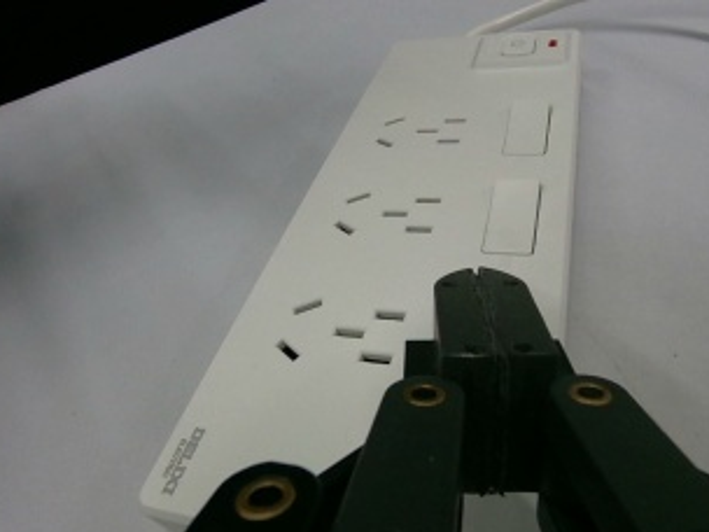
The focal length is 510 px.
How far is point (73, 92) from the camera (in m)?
0.33
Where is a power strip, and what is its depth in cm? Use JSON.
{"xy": [439, 194], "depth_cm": 15.6}
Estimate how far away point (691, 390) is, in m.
0.13
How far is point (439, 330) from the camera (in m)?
0.09
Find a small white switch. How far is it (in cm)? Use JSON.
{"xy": [511, 222], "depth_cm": 14.1}
